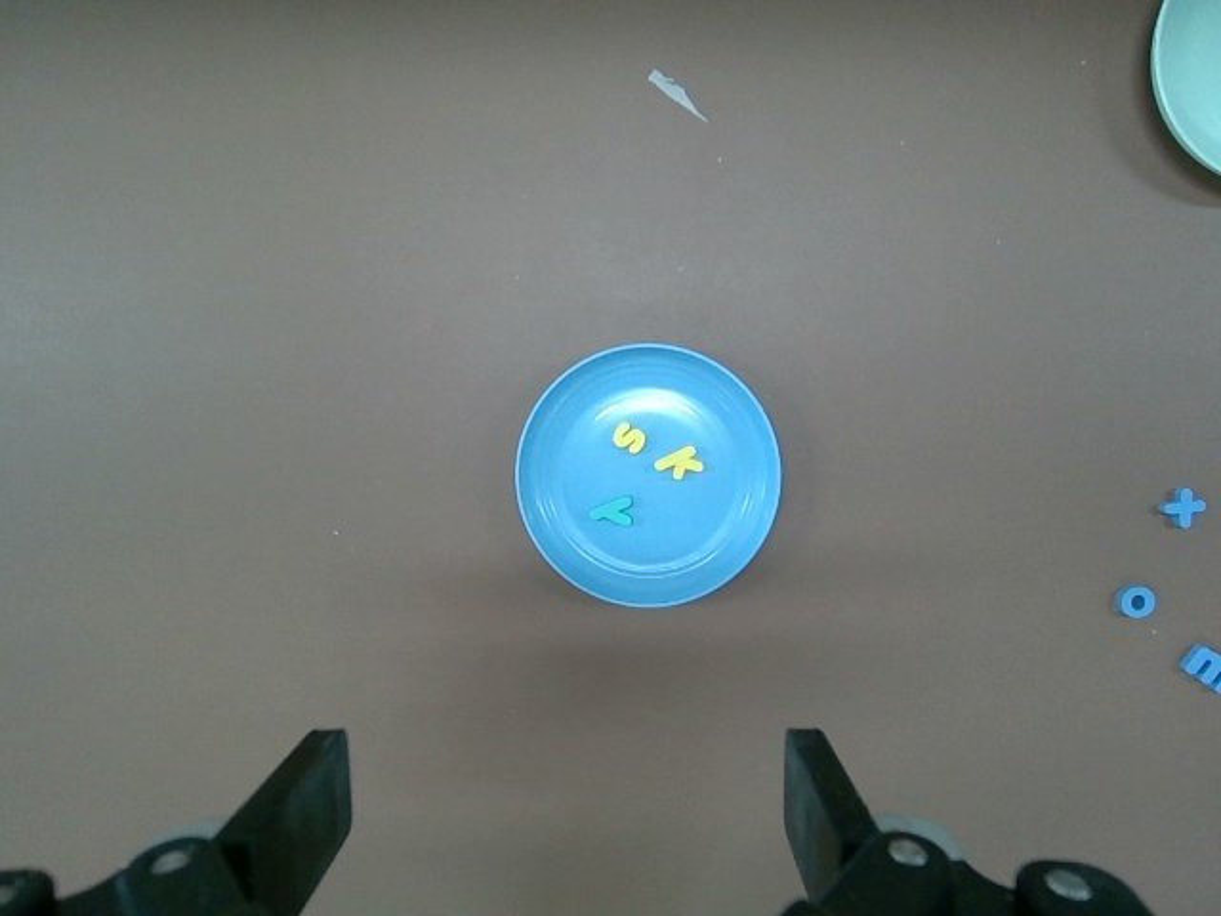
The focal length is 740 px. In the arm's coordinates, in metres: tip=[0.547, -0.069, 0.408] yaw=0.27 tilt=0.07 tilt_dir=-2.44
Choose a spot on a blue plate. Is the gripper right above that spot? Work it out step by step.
Blue plate: at (645, 453)
Going straight down, the gripper lands at: (638, 484)
Gap right in the picture: about 0.006 m
Gap up in the picture: about 0.023 m
Picture right, in the arm's axes = (cos(yaw), sin(yaw)) = (cos(0.27), sin(0.27)) = (0.964, 0.267)
Picture up, in the arm's axes = (-sin(yaw), cos(yaw)) = (-0.267, 0.964)
Move = gap right * picture right + gap up * picture up = 0.006 * (0.964, 0.267) + 0.023 * (-0.267, 0.964) = (0.000, 0.024) m
Target = tip + move = (0.547, -0.069) + (0.000, 0.024) = (0.547, -0.045) m
Distance to move = sqrt(0.000^2 + 0.024^2) = 0.024 m
Lined up (within 0.02 m)? 0.024 >= 0.02, so no
